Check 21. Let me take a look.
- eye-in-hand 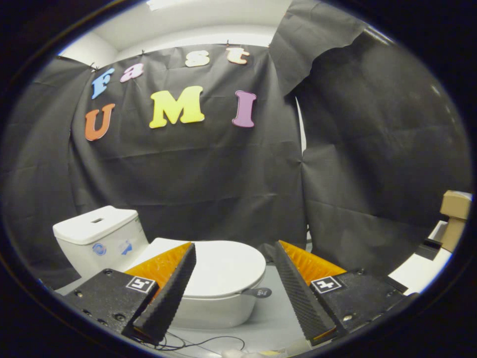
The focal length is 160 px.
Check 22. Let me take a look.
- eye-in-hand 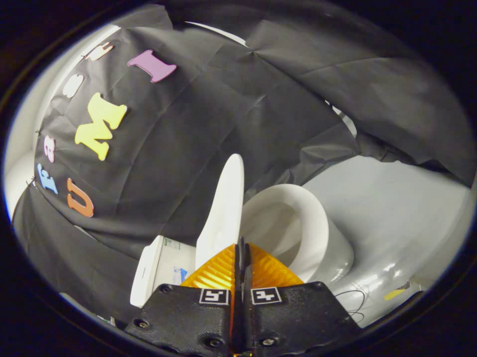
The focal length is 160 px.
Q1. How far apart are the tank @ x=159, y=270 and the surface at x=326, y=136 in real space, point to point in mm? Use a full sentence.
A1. The tank @ x=159, y=270 and the surface at x=326, y=136 sit about 1112 mm from each other.

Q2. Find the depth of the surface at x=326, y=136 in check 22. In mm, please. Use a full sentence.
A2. In camera coordinates, the surface at x=326, y=136 in check 22 has a depth of 840 mm.

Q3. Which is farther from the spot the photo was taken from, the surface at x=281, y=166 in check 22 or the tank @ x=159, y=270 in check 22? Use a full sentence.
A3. Out of the surface at x=281, y=166 in check 22 and the tank @ x=159, y=270 in check 22, the one further from the camera is the surface at x=281, y=166 in check 22.

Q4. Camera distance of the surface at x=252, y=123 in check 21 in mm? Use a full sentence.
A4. Along the camera's viewing axis, the surface at x=252, y=123 in check 21 is 1045 mm out.

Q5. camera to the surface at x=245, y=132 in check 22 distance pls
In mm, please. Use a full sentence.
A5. Looking through the camera, the surface at x=245, y=132 in check 22 is about 893 mm away.

